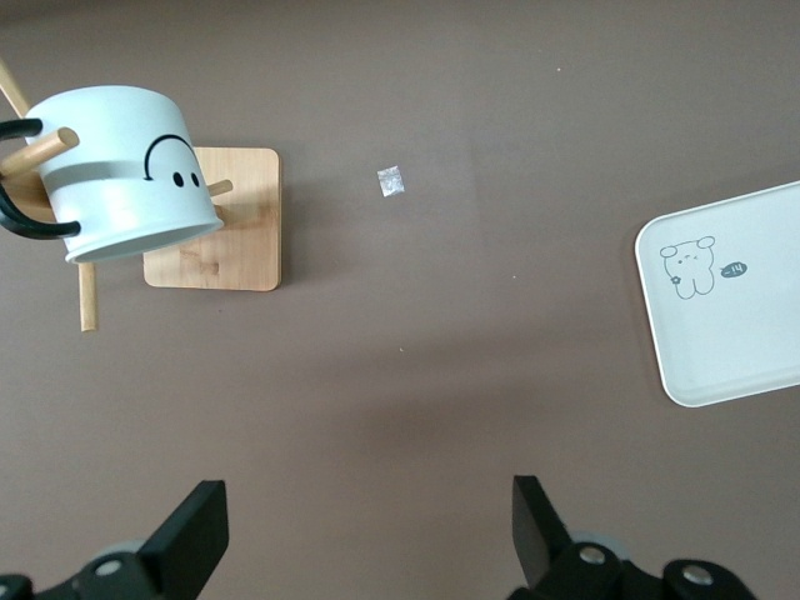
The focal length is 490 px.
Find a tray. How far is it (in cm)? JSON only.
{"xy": [720, 261], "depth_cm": 52.8}
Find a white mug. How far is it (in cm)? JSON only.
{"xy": [129, 193], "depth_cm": 27.1}
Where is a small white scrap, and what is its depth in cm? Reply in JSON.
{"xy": [390, 178], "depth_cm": 54.2}
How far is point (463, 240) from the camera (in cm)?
54.5
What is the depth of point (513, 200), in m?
0.537
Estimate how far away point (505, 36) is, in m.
0.519
